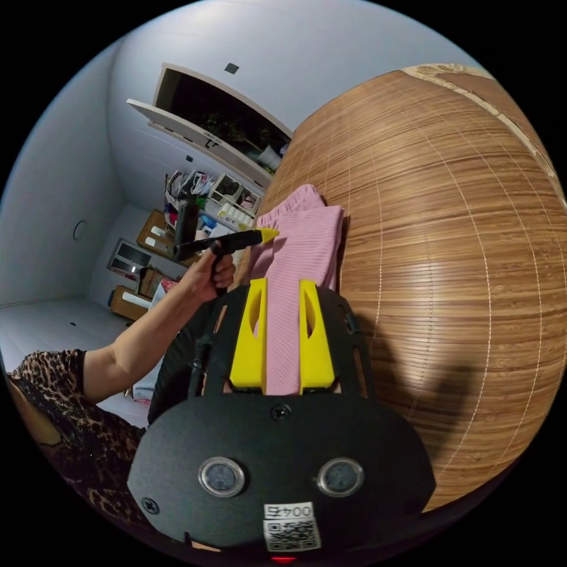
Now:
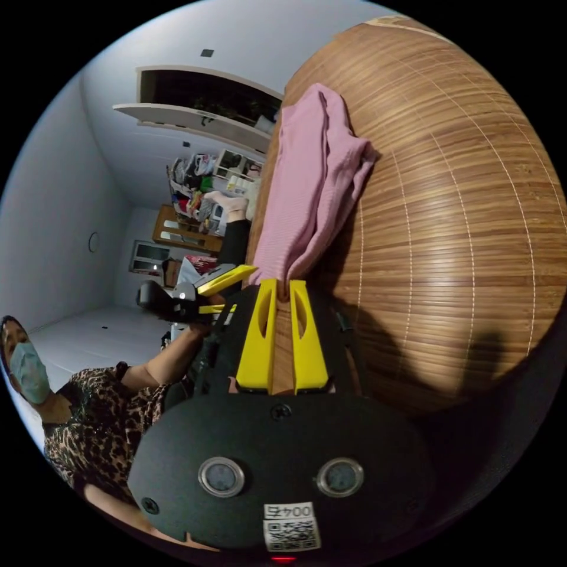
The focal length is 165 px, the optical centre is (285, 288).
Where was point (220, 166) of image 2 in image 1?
[215, 190]
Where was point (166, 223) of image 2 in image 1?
[153, 229]
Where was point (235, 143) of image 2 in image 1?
[236, 170]
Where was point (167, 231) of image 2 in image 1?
[153, 237]
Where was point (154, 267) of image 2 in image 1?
[132, 270]
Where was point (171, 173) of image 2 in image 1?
[168, 184]
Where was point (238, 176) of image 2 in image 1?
[232, 205]
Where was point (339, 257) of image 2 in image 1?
hidden
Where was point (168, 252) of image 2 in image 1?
[149, 258]
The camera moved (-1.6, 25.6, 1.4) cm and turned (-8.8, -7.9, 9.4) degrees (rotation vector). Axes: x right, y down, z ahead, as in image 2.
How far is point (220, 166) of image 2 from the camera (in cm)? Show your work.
Same point in image 1: (215, 190)
Lens distortion: too large to triangulate
Estimated depth ≈ 217.0 cm
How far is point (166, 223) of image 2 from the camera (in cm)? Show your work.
Same point in image 1: (153, 229)
Lens distortion: too large to triangulate
Estimated depth ≈ 413.4 cm
